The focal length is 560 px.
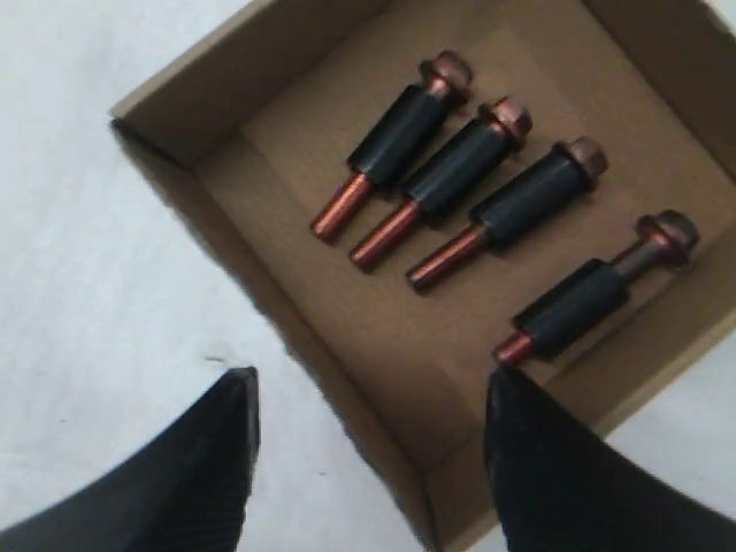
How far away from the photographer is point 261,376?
0.187m

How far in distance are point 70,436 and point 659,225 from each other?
0.666 feet

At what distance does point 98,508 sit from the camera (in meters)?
0.067

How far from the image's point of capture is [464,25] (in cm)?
19.3

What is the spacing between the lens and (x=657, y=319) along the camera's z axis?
17.1cm

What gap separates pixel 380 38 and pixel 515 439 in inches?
5.71

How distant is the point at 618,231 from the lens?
0.623ft

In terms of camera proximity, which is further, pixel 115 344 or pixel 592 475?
pixel 115 344

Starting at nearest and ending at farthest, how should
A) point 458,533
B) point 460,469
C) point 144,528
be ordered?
point 144,528 → point 458,533 → point 460,469

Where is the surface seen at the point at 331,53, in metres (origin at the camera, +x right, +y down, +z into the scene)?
(-0.014, -0.068, 0.192)

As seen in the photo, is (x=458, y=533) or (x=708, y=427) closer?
(x=458, y=533)

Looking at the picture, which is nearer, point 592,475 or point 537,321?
point 592,475

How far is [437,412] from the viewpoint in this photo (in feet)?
0.615

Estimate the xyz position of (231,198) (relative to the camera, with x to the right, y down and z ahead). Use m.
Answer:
(-0.047, -0.018, 0.190)

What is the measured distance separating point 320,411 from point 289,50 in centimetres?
11.6

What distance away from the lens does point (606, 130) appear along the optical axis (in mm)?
191

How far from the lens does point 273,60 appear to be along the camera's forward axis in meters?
0.172

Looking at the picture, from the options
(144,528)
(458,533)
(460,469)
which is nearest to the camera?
(144,528)

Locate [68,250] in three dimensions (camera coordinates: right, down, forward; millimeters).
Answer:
(-101, -1, 189)

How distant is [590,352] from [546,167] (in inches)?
2.45

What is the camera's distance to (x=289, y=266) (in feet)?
0.620

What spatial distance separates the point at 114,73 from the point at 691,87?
18.8 centimetres

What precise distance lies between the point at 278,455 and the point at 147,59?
0.140m
